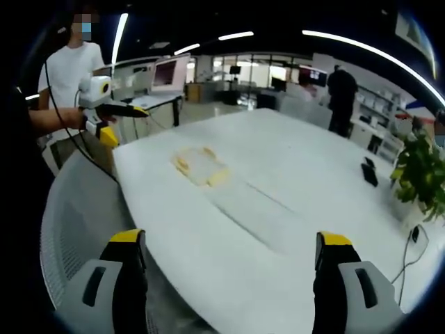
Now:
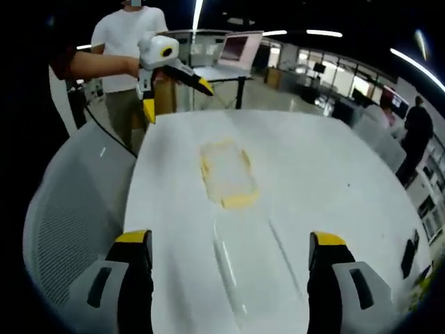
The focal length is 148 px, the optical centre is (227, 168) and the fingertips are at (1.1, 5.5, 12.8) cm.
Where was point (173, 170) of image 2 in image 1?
[157, 178]
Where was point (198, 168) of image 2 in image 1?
[175, 171]
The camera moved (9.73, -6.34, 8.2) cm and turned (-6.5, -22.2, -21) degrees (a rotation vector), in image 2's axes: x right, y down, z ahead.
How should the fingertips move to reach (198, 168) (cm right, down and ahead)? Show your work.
In image 1: (175, 171)
Lens distortion: small
With the camera's turn undone = (175, 171) rotated by (6.5, 22.2, 21) degrees = (238, 147)
Shift in x = 238 − 198 = 40 px
Pixels from centre = 238 − 227 = 11 px
Depth = (focal length × move right − pixels from centre × move ahead) ÷ shift = (148 × 9.73 − 11 × 8.2) ÷ 40 = (1440.04 − 90.2) ÷ 40 = 1349.84 ÷ 40 = 33.7 cm
Right of the camera ≈ -6.8 cm
Down from the camera ≈ 0.0 cm
Offset = (right, down, depth) − fingertips = (-6.8, 0.0, 33.7) − (1.1, 5.5, 12.8) = (-7.9, -5.5, 20.9) cm
Between the fingers? no
